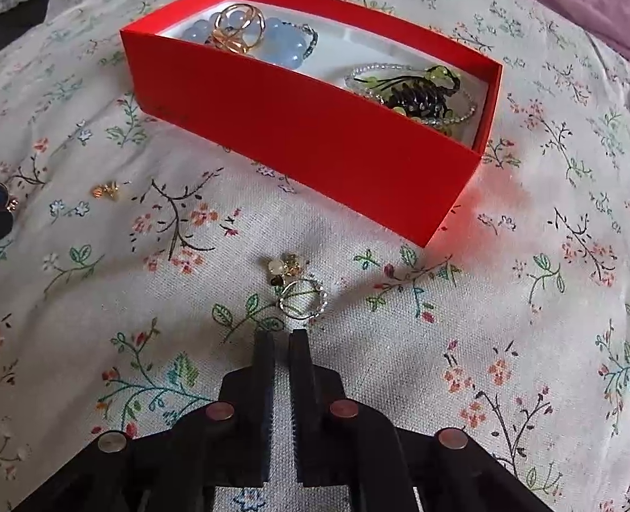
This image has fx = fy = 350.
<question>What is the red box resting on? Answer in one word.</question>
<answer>Cloth</answer>
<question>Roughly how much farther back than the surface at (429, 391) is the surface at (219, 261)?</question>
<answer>2.0 cm more distance.</answer>
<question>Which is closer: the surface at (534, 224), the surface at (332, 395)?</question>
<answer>That's the surface at (332, 395).</answer>
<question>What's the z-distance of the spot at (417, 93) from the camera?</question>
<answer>12.8 cm from the camera.</answer>
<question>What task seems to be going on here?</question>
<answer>Picking up small jewelry</answer>
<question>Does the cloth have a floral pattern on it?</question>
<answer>Yes, the cloth is printed with small flowers and leafy stems.</answer>
